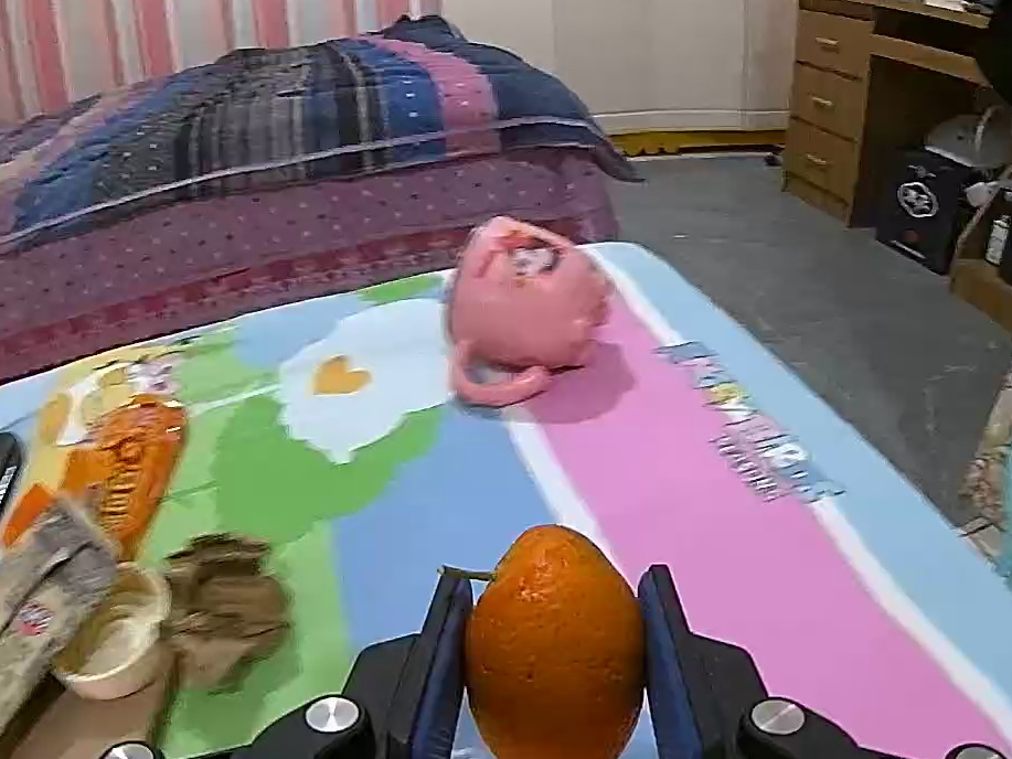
Would a block dropped immediately to the image-left of the wrapper crowd the space between the wrapper and the pink teapot? Answer: no
If a person described the wrapper as being to the left of the pink teapot here, did they get it right? Answer: yes
Calling sorted(objects, key=lambda o: o.y) on pixel coordinates with y pointing down, which is first, the wrapper or the pink teapot? Answer: the pink teapot
Comparing closeness to the camera, which of these claims is accurate: the pink teapot is nearer or the wrapper is nearer? Answer: the wrapper is nearer
Does a band rising from the image's bottom edge touch the pink teapot before it touches the wrapper? Answer: no
Would a camera move just long enough to touch the wrapper be too short to touch the pink teapot? Answer: yes
